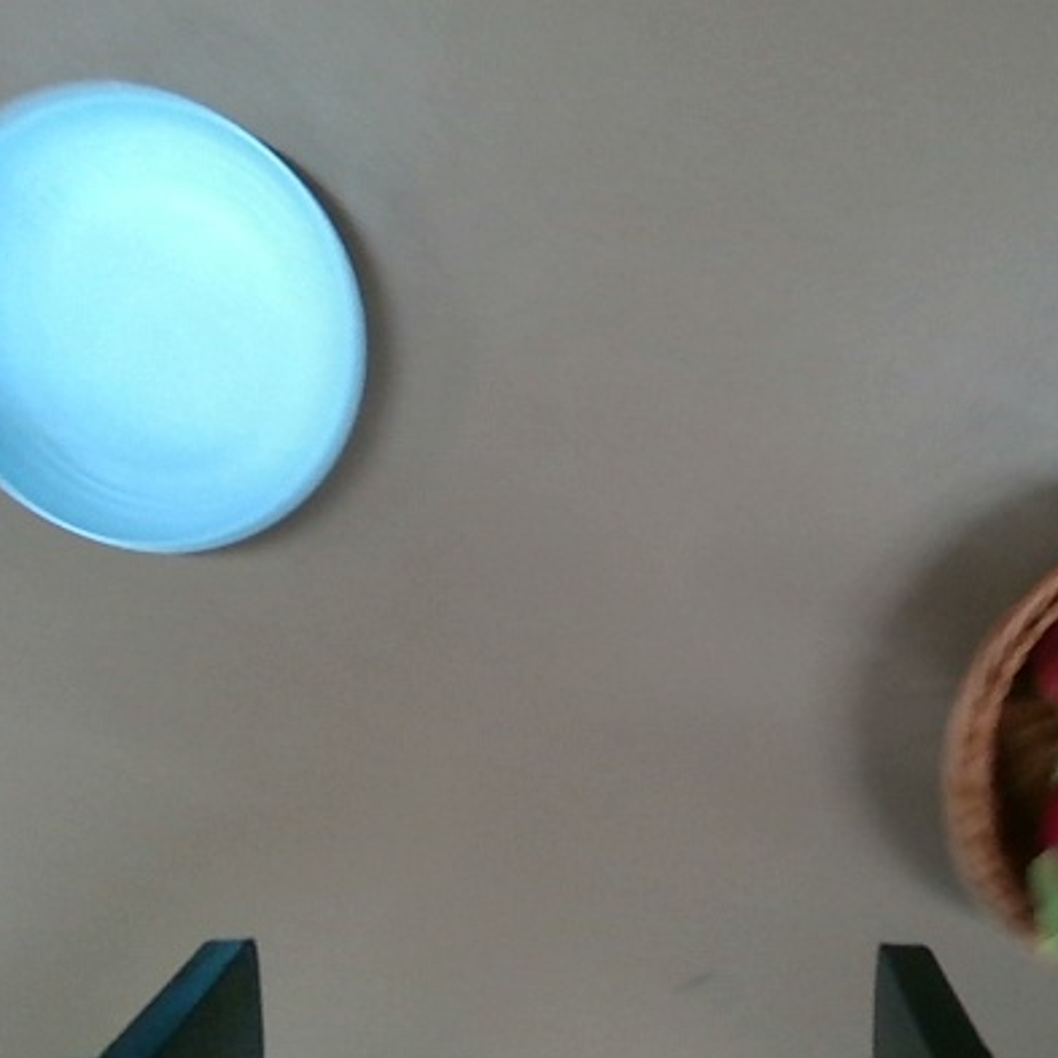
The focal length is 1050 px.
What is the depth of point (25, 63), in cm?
45.4
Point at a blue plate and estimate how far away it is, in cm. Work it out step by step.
Location: (135, 329)
Edge pixels: (5, 489), (262, 147)
Size in pixels = sqrt((262 - 5)^2 + (489 - 147)^2) = 428 px
Physical size: about 19.7 cm
Distance from the camera = focal length * physical size / size in pixels = 1050 * 19.7 / 428 = 48.3 cm
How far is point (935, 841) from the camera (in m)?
0.551
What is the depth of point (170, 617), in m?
0.518
